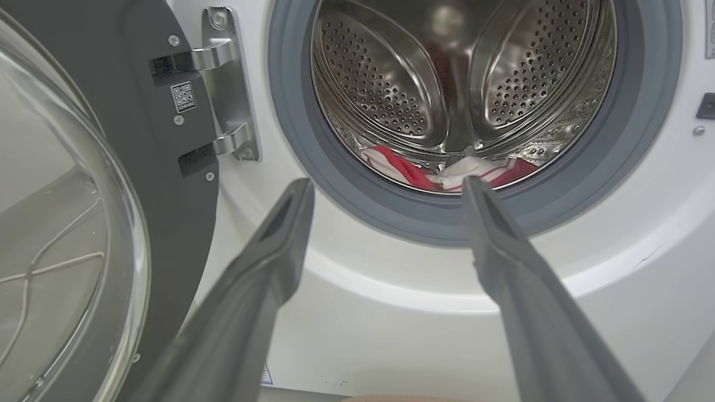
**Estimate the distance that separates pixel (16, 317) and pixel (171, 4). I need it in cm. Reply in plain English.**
Just about 23.8 centimetres.

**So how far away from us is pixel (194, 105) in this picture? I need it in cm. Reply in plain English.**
29.9 centimetres from the camera.

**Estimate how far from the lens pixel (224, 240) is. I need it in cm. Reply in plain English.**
Roughly 42.6 centimetres from the viewpoint.

